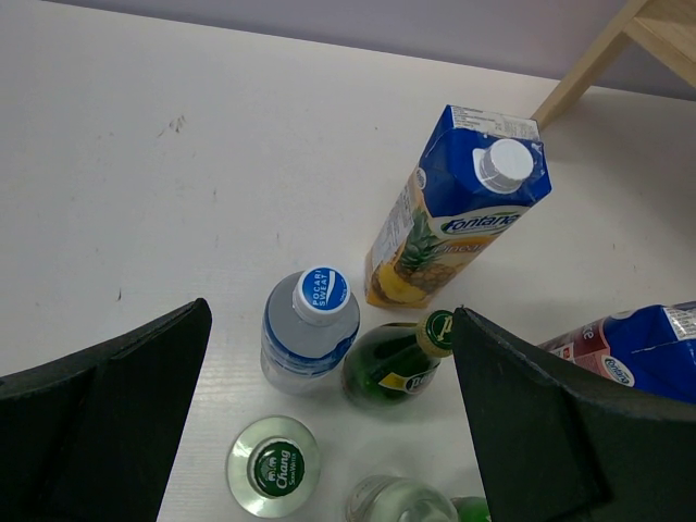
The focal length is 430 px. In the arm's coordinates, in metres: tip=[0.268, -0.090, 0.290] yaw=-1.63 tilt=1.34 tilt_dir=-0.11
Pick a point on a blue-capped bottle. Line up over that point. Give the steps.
Blue-capped bottle: at (312, 312)
Where the gripper would land: (274, 411)
Error right in the picture ≈ 0.003 m
Error up in the picture ≈ 0.026 m
Picture right, in the arm's axes = (cos(yaw), sin(yaw)) = (cos(-1.63), sin(-1.63)) = (-0.059, -0.998)
Picture up, in the arm's axes = (-sin(yaw), cos(yaw)) = (0.998, -0.059)
Move = error right × picture right + error up × picture up = 0.003 × (-0.059, -0.998) + 0.026 × (0.998, -0.059) = (0.026, -0.005) m
Goal = tip + move = (0.268, -0.090) + (0.026, -0.005) = (0.294, -0.095) m
Distance to move = √(0.026² + (-0.005)²) = 0.026 m
Already lined up (within 0.02 m)? 0.026 ≥ 0.02, so no
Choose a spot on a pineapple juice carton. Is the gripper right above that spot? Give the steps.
Pineapple juice carton: at (480, 174)
Where the gripper would land: (274, 411)
Error right in the picture ≈ 0.099 m
Error up in the picture ≈ 0.115 m
Picture right, in the arm's axes = (cos(yaw), sin(yaw)) = (cos(-1.63), sin(-1.63)) = (-0.059, -0.998)
Picture up, in the arm's axes = (-sin(yaw), cos(yaw)) = (0.998, -0.059)
Move = error right × picture right + error up × picture up = 0.099 × (-0.059, -0.998) + 0.115 × (0.998, -0.059) = (0.109, -0.106) m
Goal = tip + move = (0.268, -0.090) + (0.109, -0.106) = (0.377, -0.196) m
Distance to move = √(0.109² + (-0.106)²) = 0.152 m
Lined up (within 0.02 m)? 0.152 ≥ 0.02, so no
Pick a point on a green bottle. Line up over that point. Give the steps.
Green bottle: at (393, 361)
Where the gripper would land: (274, 411)
Error right in the picture ≈ 0.074 m
Error up in the picture ≈ 0.022 m
Picture right, in the arm's axes = (cos(yaw), sin(yaw)) = (cos(-1.63), sin(-1.63)) = (-0.059, -0.998)
Picture up, in the arm's axes = (-sin(yaw), cos(yaw)) = (0.998, -0.059)
Move = error right × picture right + error up × picture up = 0.074 × (-0.059, -0.998) + 0.022 × (0.998, -0.059) = (0.018, -0.075) m
Goal = tip + move = (0.268, -0.090) + (0.018, -0.075) = (0.286, -0.165) m
Distance to move = √(0.018² + (-0.075)²) = 0.077 m
Already lined up (within 0.02 m)? 0.077 ≥ 0.02, so no
